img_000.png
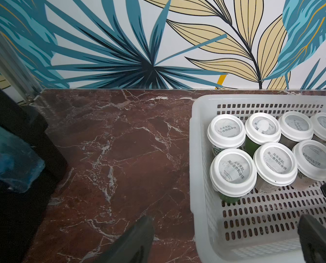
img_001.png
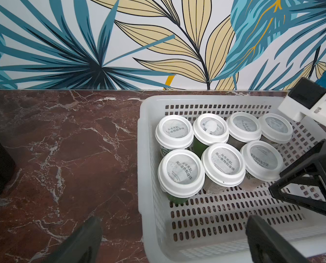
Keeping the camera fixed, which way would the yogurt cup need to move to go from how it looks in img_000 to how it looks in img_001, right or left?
left
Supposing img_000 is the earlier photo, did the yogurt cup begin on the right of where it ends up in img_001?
yes
